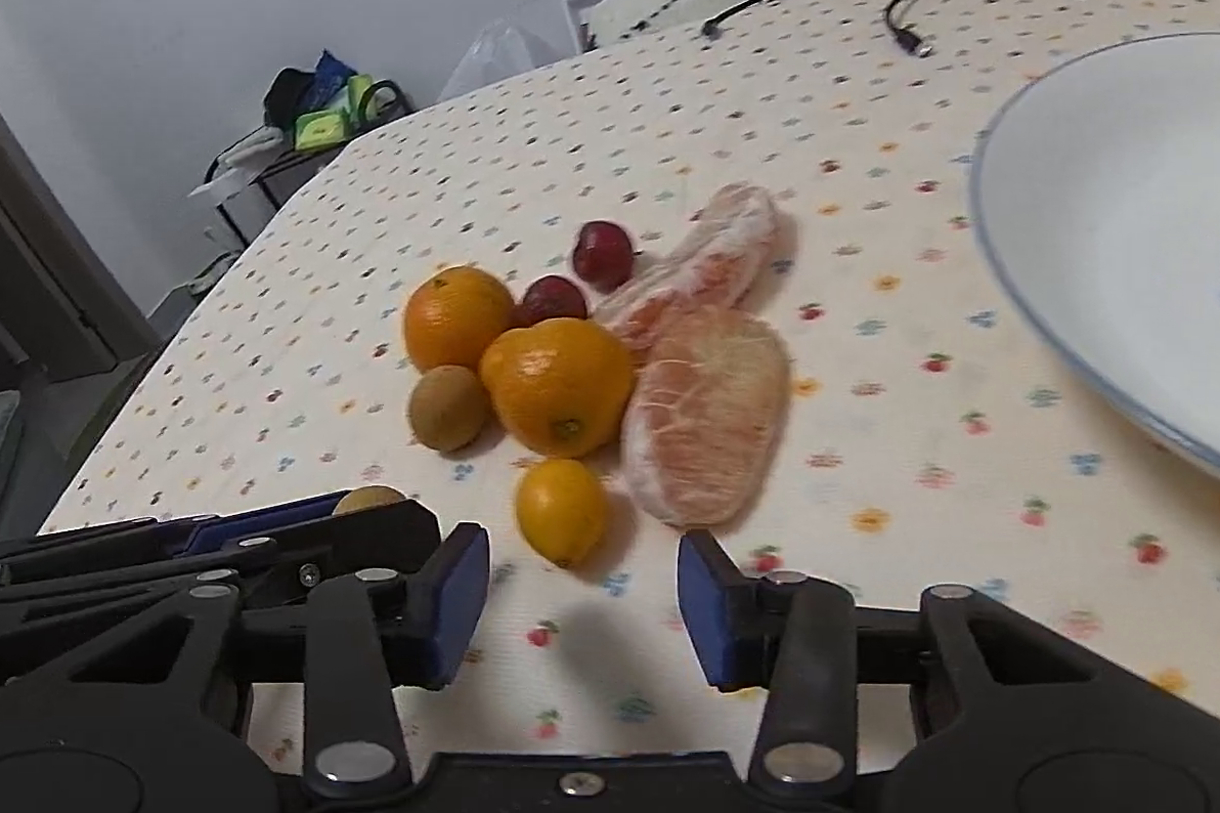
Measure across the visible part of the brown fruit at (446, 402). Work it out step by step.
Real span ~ 2.6 cm
Endpoints: (435, 369), (461, 447)
Span in the image = sqrt((461 - 435)**2 + (447 - 369)**2) = 82 px
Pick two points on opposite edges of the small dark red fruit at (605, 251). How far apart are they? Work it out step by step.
Real span ~ 2.3 cm
Endpoints: (594, 286), (615, 225)
Span in the image = sqrt((615 - 594)**2 + (286 - 225)**2) = 65 px
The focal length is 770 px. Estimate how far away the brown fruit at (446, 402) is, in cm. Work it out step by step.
Depth = focal length * real span / span in the image = 770 * 2.6 / 82 = 24.4 cm
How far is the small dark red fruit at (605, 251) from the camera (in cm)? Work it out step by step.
Depth = focal length * real span / span in the image = 770 * 2.3 / 65 = 27.2 cm
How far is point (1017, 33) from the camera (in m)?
0.313
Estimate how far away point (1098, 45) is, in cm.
27.3
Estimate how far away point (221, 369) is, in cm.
37.2
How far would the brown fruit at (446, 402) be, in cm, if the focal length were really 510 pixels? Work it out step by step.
Depth = focal length * real span / span in the image = 510 * 2.6 / 82 = 16.2 cm
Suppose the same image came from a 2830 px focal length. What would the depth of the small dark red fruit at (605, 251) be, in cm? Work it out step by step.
Depth = focal length * real span / span in the image = 2830 * 2.3 / 65 = 100.1 cm
